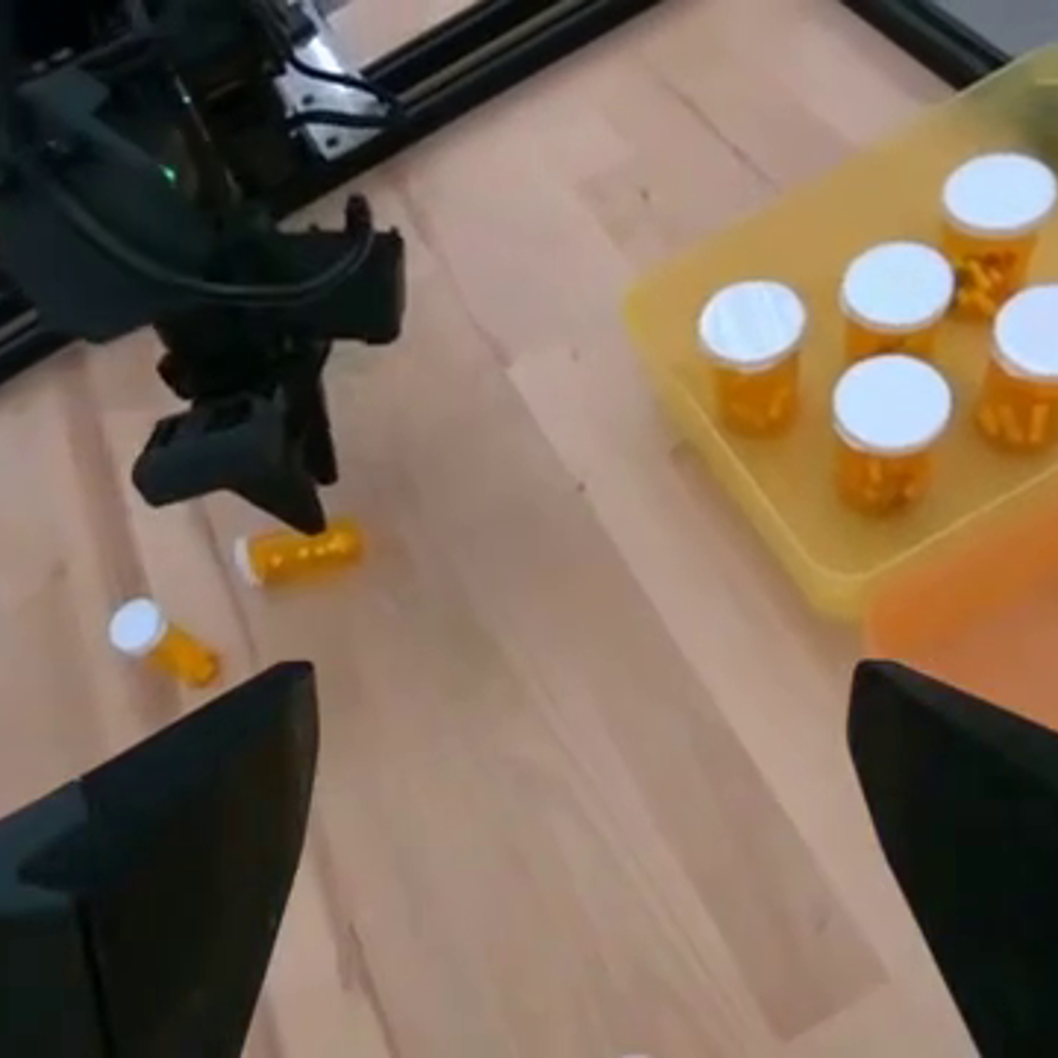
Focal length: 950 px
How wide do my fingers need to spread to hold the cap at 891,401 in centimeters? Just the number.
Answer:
4
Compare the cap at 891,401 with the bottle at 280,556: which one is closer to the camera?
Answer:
cap
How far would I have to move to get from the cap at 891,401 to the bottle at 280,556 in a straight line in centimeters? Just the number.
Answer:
30
